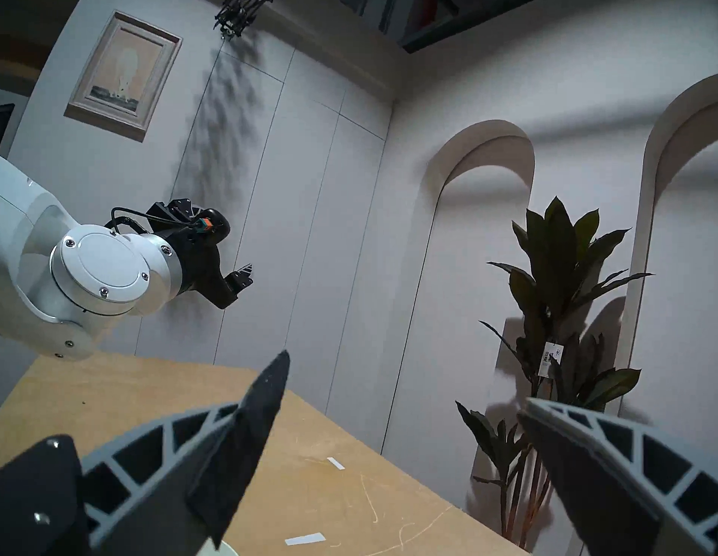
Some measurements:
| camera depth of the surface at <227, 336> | 210.1 centimetres |
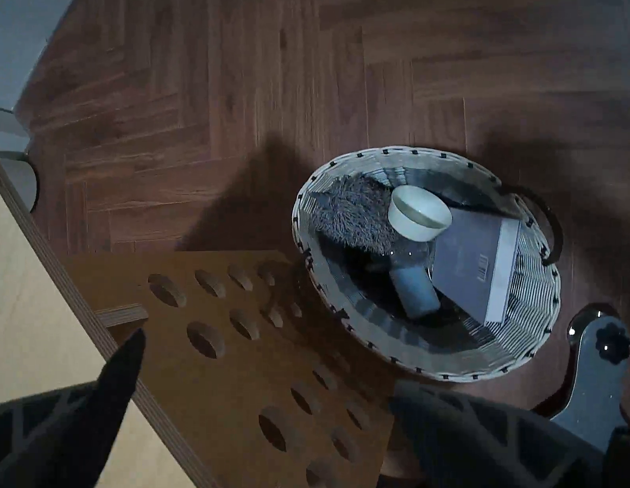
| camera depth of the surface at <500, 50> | 84.3 centimetres |
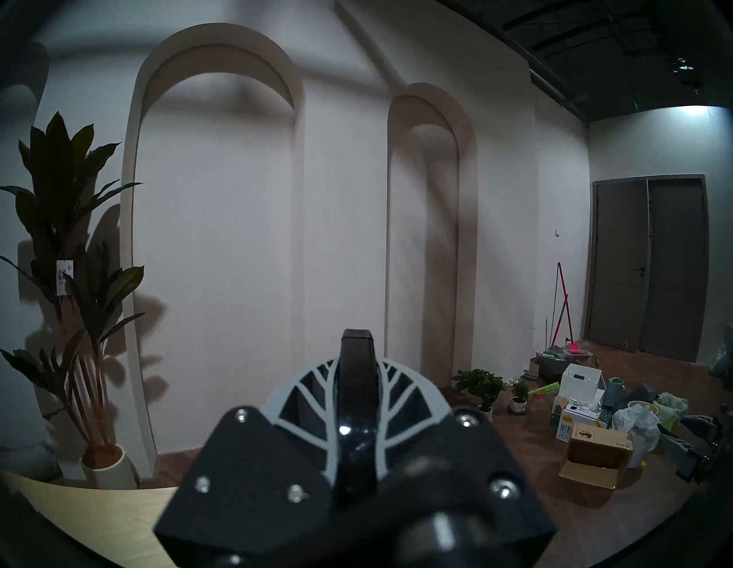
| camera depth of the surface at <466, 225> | 206.5 centimetres |
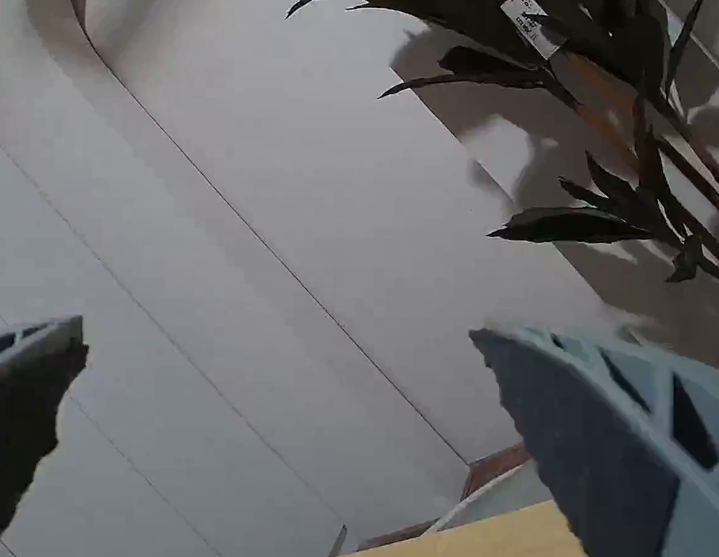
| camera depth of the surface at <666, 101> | 112.6 centimetres |
